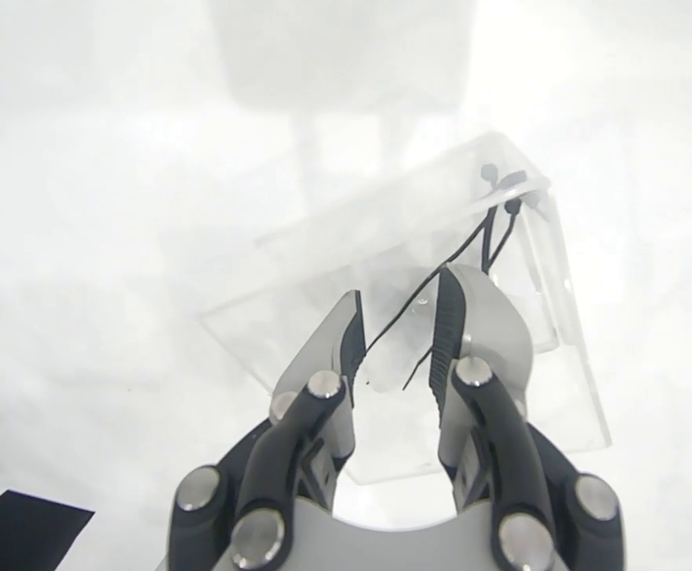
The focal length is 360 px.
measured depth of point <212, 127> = 116 mm
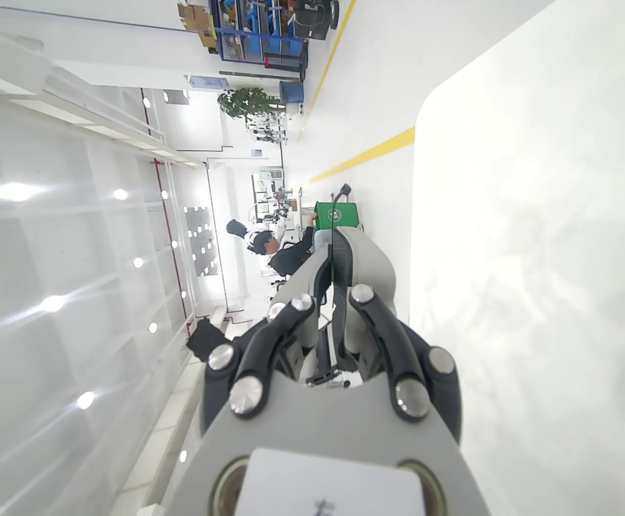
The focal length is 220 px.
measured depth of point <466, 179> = 291 mm
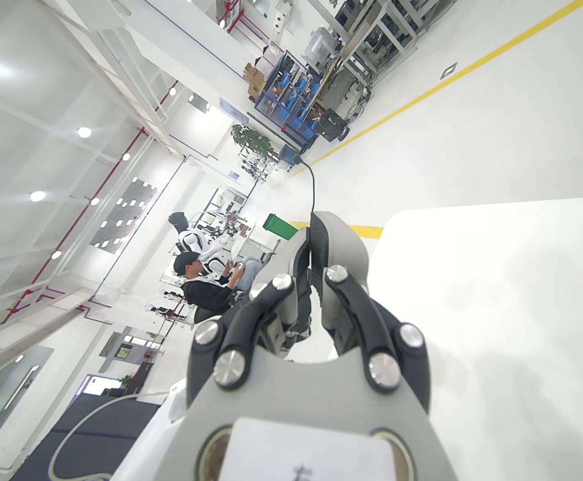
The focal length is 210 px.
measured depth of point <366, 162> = 2310 mm
